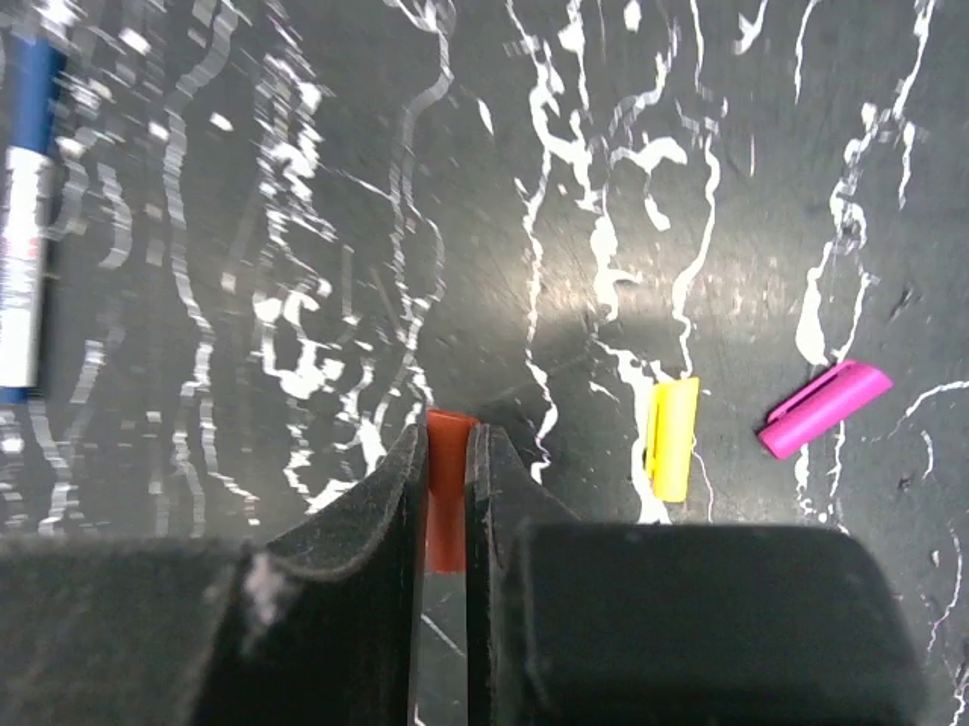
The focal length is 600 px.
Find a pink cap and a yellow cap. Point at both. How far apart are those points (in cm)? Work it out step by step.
Pink cap: at (853, 384), depth ≈ 18.7 cm
Yellow cap: at (674, 400), depth ≈ 19.6 cm
Offset in the image plane ≈ 5.4 cm
Depth offset = 19.6 - 18.7 = 0.9 cm
Distance = sqrt(offset in the image plane^2 + depth offset^2) = sqrt(5.4^2 + 0.9^2) = 5.5 cm
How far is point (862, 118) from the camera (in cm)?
19.1
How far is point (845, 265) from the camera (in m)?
0.195
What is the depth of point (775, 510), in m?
0.203
